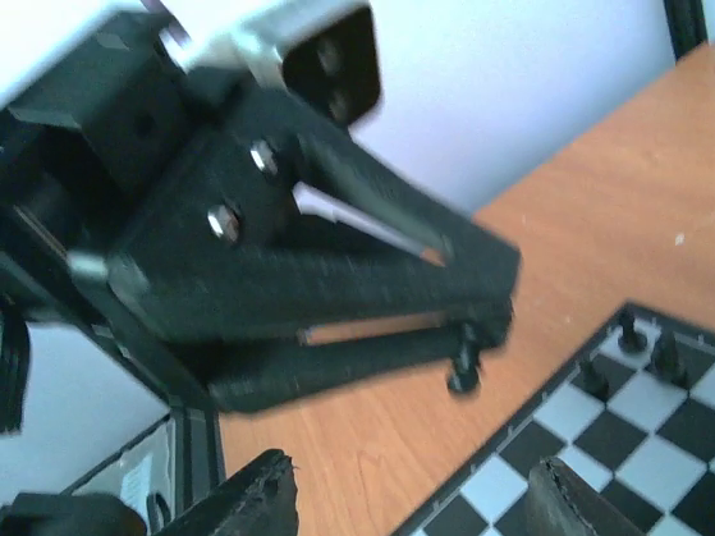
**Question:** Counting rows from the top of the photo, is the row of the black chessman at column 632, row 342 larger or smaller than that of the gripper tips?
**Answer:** smaller

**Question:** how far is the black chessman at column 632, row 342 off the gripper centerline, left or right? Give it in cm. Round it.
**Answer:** 13 right

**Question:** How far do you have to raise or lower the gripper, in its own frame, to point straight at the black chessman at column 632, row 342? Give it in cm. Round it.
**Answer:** 9 down

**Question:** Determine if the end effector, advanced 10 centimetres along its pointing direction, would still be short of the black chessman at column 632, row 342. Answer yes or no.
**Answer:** yes

